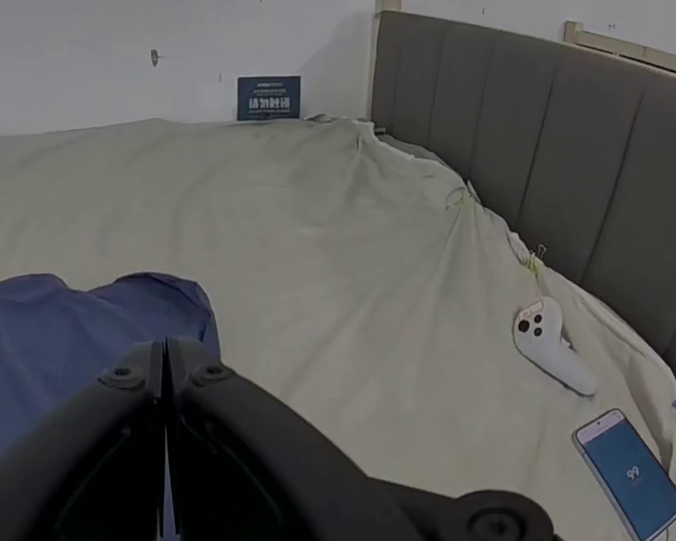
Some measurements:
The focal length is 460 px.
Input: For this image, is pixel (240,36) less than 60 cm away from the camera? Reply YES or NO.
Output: NO
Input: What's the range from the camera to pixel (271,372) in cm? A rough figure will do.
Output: It's about 47 cm away.
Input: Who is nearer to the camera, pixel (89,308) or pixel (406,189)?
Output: Pretty sure it's pixel (89,308).
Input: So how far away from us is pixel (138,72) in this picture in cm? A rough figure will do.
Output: The camera is 101 cm from pixel (138,72).
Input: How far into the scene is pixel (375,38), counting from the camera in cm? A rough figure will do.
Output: Looks like 111 cm.
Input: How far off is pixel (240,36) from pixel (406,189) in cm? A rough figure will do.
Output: Roughly 63 cm.
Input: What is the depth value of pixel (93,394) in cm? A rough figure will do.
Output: Around 8 cm.
